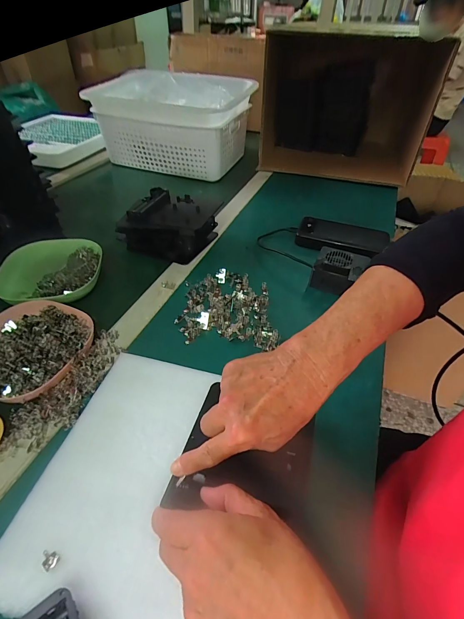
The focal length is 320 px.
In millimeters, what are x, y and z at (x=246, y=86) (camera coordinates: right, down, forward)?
(37, -558, 792)

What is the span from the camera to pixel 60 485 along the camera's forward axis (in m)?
0.275

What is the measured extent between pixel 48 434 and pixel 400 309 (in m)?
0.352

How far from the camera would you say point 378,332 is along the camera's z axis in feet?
0.893

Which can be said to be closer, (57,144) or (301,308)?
(301,308)

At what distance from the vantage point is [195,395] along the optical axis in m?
0.337

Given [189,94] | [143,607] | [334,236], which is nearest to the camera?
[143,607]

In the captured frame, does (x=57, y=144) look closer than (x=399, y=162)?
Yes

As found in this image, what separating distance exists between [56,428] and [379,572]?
1.059ft

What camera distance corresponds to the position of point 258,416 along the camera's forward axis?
242mm

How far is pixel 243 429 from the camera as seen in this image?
23.8 centimetres

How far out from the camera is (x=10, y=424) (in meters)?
0.316

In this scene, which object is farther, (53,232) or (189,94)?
(189,94)

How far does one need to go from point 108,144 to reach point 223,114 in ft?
1.079

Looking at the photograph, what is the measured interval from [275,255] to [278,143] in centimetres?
54.9

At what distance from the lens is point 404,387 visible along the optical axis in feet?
3.873

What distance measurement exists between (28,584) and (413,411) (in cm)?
121.0

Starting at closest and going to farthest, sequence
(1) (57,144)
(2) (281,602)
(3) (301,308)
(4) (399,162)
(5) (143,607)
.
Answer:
(2) (281,602)
(5) (143,607)
(3) (301,308)
(1) (57,144)
(4) (399,162)

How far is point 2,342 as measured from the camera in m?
0.366

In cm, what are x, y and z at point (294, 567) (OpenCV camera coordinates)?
(3.8, 15.6, 19.1)

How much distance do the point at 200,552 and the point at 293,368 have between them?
0.139m

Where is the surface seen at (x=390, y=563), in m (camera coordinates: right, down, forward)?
(0.128, 0.204, 0.255)

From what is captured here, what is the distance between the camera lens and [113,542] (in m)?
0.247
